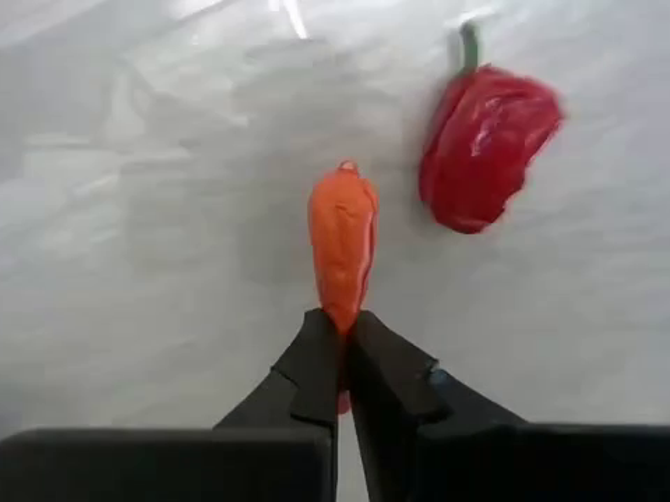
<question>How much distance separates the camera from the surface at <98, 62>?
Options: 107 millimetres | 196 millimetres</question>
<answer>107 millimetres</answer>
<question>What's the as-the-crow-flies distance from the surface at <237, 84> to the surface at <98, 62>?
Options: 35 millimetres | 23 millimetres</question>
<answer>35 millimetres</answer>
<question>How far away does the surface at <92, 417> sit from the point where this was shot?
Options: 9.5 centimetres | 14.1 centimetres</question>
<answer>14.1 centimetres</answer>
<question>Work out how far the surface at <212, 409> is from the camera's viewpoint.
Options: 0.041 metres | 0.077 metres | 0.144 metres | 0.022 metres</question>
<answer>0.144 metres</answer>
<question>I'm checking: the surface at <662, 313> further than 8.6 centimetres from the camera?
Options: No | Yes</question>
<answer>Yes</answer>
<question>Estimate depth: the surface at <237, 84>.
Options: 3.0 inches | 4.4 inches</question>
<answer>4.4 inches</answer>
